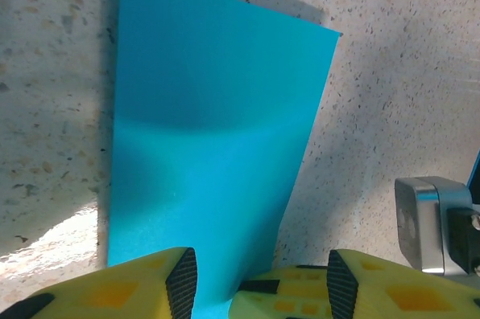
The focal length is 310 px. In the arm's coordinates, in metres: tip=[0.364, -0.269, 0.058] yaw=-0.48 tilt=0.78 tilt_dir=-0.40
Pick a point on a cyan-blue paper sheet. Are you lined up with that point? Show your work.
Cyan-blue paper sheet: at (221, 75)
Spot straight below the gripper: (179, 200)
Offset right in the image ≈ 0.022 m
Offset up in the image ≈ 0.046 m
Image right, in the arm's axes = (cos(yaw), sin(yaw)) = (cos(-0.48), sin(-0.48)) = (0.887, -0.462)
Image up, in the arm's axes = (-sin(yaw), cos(yaw)) = (0.462, 0.887)
Move = offset right × image right + offset up × image up = 0.022 × (0.887, -0.462) + 0.046 × (0.462, 0.887) = (0.041, 0.031) m
Goal = tip + move = (0.364, -0.269) + (0.041, 0.031) = (0.405, -0.238) m
Distance to move = √(0.041² + 0.031²) = 0.051 m
Lined up (within 0.02 m)? 0.051 ≥ 0.02, so no
